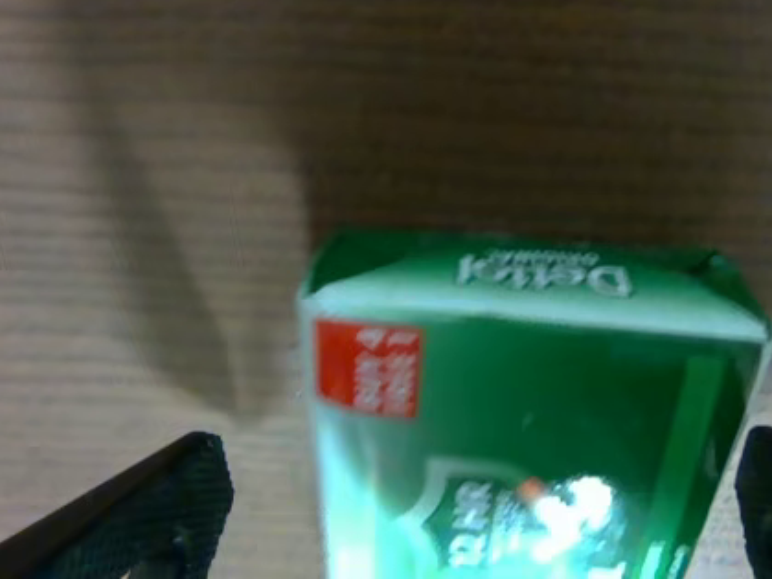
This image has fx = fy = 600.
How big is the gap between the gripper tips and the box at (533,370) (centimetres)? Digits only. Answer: 3.6
